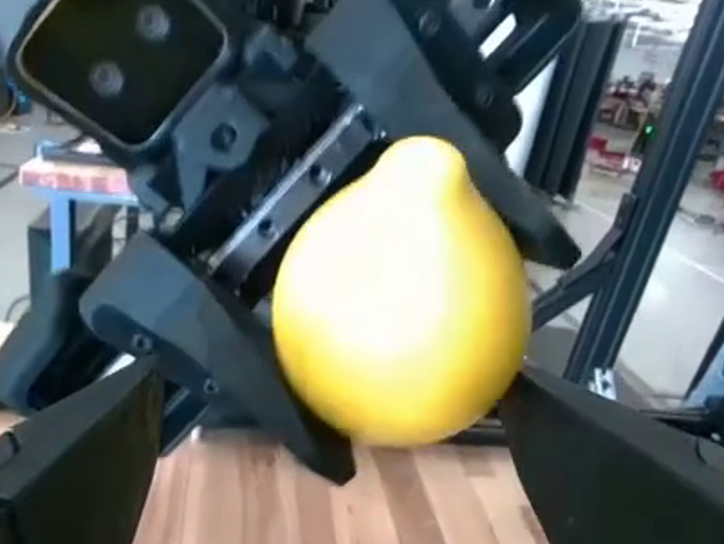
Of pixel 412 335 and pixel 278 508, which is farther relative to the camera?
pixel 278 508

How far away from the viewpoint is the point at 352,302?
0.284 feet

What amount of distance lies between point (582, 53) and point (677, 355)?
2.95m

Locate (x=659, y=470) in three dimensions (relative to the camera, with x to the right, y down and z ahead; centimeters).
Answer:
(3.4, 2.3, 7.2)

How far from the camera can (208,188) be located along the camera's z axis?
159 mm

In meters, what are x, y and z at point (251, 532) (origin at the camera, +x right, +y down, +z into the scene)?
(-0.095, 0.223, 0.483)

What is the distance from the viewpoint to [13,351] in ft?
0.50

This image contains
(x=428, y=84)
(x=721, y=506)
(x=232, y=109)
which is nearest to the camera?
(x=721, y=506)

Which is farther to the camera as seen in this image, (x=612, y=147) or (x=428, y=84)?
(x=612, y=147)

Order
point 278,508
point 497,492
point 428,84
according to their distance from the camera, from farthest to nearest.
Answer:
point 497,492 > point 278,508 > point 428,84

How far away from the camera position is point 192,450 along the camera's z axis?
562mm

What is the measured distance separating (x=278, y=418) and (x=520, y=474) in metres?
0.04

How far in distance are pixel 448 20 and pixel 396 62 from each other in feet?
0.08

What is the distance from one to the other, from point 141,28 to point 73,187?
1.47 meters

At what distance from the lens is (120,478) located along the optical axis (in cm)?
7.8

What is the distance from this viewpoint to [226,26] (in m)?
0.15

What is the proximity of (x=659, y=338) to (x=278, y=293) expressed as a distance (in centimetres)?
354.8

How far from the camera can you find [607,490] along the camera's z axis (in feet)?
0.27

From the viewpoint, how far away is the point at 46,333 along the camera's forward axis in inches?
5.79

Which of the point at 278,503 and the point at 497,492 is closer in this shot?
the point at 278,503

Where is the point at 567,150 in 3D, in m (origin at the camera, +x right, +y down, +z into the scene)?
(1.715, -1.021, 5.272)

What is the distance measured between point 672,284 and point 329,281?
4.52m

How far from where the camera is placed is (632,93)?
5541mm
